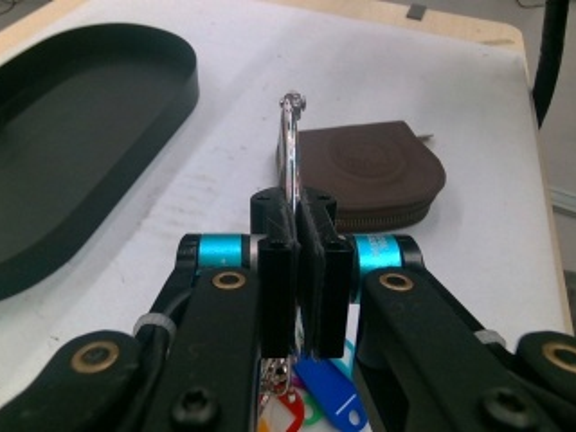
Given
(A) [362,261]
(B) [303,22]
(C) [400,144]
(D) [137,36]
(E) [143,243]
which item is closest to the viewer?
(A) [362,261]

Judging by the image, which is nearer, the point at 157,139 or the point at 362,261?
the point at 362,261

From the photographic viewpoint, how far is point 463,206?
11.41 inches

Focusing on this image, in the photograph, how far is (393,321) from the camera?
6.4 cm

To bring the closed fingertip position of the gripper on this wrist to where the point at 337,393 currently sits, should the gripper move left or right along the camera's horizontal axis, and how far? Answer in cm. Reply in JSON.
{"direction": "right", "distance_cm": 2.3}

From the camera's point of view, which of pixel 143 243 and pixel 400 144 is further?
pixel 400 144

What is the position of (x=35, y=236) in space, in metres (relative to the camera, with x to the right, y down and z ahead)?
(-0.162, 0.013, 0.237)

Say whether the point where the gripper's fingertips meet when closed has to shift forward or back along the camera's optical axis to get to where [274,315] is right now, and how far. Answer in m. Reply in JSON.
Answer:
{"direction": "back", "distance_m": 0.031}

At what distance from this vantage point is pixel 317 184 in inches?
9.86

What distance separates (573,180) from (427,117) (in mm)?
1271

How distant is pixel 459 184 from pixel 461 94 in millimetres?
127

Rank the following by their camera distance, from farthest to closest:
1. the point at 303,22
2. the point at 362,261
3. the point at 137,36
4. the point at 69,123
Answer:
the point at 303,22
the point at 137,36
the point at 69,123
the point at 362,261

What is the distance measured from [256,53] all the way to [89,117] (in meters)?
0.182

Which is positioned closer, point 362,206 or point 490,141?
point 362,206

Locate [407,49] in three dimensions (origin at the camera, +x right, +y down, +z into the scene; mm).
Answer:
(128, -180, 433)

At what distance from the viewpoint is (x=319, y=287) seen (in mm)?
83

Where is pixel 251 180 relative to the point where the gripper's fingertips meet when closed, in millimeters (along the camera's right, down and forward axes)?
(-28, -33, 172)

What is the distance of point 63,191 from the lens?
0.862 ft

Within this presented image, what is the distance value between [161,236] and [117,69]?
213mm

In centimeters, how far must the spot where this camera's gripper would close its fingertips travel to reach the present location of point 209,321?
5.6

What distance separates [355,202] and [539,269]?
4.97 inches

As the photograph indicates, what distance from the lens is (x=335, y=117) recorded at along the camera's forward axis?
343 millimetres

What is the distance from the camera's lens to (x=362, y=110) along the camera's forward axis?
1.161 ft

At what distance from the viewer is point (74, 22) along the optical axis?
42.0cm

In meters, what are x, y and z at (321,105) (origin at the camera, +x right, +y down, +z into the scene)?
(0.029, -0.099, 0.353)

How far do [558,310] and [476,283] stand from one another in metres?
0.047

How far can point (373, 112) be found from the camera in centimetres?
35.2
